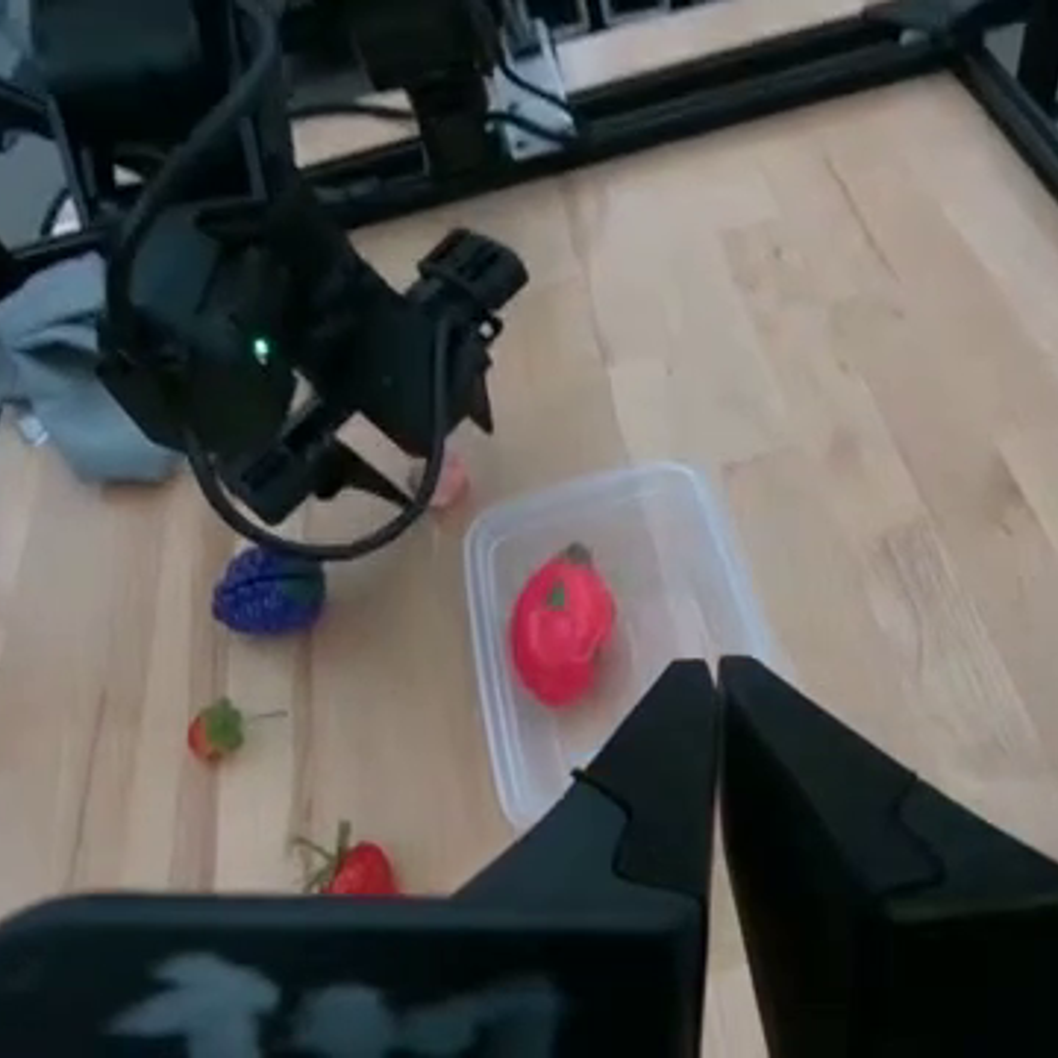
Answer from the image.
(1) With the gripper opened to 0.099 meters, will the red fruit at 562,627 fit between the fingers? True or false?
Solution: True.
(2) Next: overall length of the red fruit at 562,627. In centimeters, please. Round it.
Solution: 7 centimeters.
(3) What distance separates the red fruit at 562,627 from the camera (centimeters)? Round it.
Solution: 43 centimeters.
